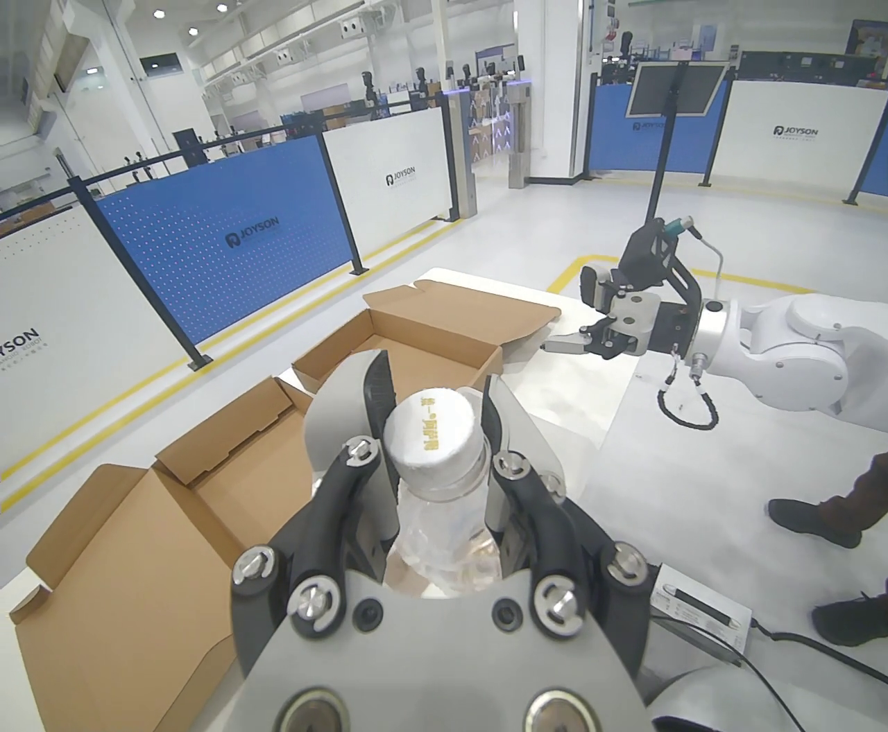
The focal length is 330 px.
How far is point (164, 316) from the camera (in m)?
1.969
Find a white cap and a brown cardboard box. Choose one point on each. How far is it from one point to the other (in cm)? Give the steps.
White cap: pixel (433, 438), depth ~ 10.9 cm
Brown cardboard box: pixel (442, 334), depth ~ 63.9 cm
Gap across the image ~ 10.7 cm
Depth gap = 63.9 - 10.9 = 53.0 cm
Straight-line distance = sqrt(gap across the image**2 + depth gap**2) = sqrt(10.7**2 + 53.0**2) = 54.1 cm
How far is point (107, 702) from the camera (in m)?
0.298
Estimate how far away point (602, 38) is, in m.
3.264
